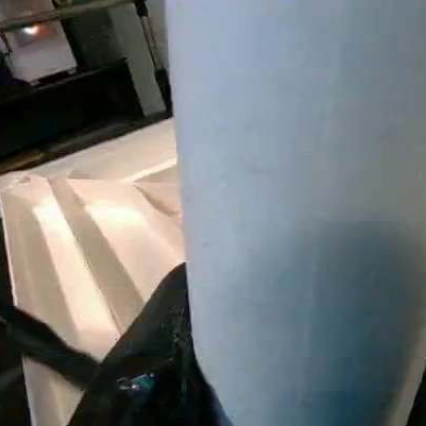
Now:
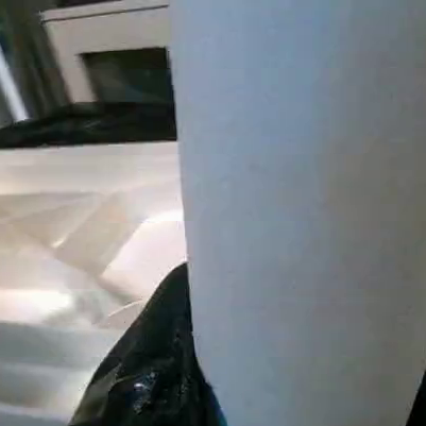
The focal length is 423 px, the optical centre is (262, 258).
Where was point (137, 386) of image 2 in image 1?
on the gripper
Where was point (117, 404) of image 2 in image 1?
on the gripper
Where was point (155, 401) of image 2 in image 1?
on the gripper
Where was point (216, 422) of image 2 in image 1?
on the gripper
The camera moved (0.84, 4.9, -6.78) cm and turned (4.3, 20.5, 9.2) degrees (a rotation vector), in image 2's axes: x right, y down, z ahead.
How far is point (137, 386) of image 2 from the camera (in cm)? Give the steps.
Same point in image 1: it moves with the camera, so can't triangulate
Depth ~ 6.3 cm
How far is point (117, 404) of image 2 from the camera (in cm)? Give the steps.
Same point in image 1: it moves with the camera, so can't triangulate
Depth ~ 6.0 cm
